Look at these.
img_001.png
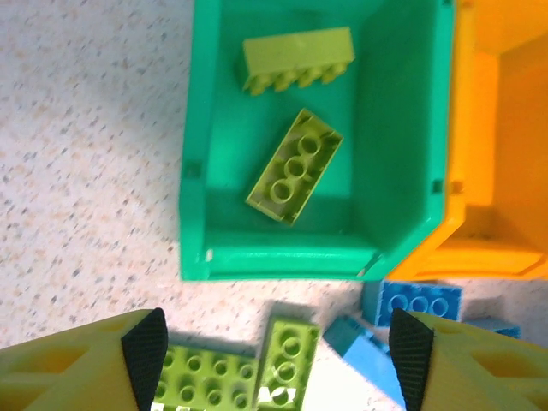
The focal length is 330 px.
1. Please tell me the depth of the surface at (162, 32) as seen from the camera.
20.1 cm
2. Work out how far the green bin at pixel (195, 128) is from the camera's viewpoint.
13.0 cm
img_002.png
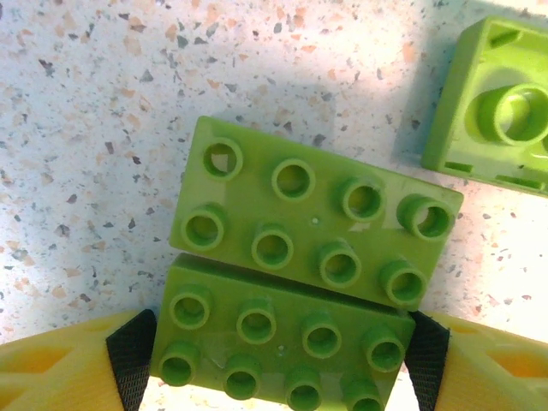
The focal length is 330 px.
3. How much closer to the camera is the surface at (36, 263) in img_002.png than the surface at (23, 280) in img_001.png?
9.6 cm
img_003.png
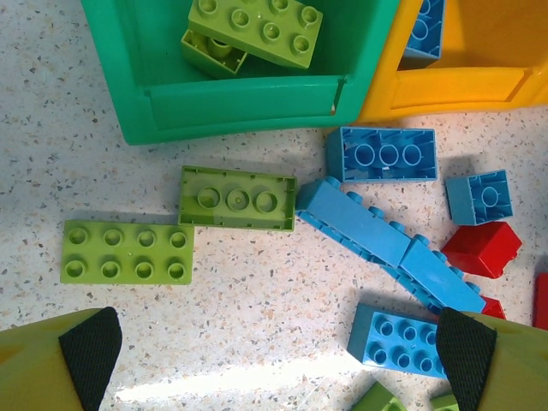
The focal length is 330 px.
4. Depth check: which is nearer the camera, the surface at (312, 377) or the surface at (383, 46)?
the surface at (383, 46)
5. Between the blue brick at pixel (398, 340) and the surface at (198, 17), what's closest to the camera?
the surface at (198, 17)
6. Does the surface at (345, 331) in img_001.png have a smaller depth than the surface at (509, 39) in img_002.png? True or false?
false
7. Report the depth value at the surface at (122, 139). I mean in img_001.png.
19.7 cm
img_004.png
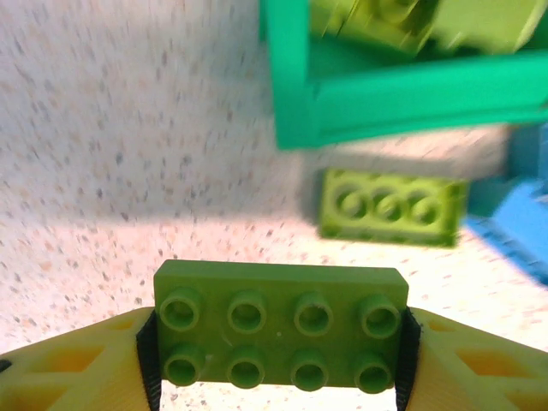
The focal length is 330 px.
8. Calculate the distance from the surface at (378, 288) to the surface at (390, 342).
1.6 cm
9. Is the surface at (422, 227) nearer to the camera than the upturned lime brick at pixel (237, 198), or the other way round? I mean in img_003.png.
the upturned lime brick at pixel (237, 198)
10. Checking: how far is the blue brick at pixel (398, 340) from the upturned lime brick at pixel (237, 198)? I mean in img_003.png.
12.8 cm
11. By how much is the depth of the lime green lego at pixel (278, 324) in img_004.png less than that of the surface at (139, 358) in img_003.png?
9.5 cm
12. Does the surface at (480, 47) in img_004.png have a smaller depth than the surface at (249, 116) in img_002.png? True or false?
false
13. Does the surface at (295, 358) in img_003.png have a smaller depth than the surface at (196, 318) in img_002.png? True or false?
false
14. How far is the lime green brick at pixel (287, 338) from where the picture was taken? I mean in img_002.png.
8.0 cm
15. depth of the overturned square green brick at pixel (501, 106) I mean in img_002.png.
7.0 cm
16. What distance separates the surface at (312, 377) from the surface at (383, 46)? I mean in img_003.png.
18.8 cm
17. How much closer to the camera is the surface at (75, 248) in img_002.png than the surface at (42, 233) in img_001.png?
9.9 cm
